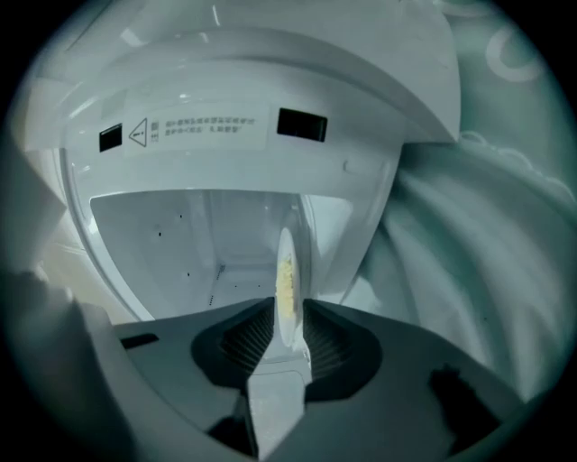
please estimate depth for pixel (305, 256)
Approximately 15.1 centimeters
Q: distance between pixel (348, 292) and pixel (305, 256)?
Approximately 6.0 centimeters
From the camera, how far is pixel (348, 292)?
Approximately 12.7 centimeters
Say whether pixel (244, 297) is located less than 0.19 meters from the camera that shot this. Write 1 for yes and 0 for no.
0
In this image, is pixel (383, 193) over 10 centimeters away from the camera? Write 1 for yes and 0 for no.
0
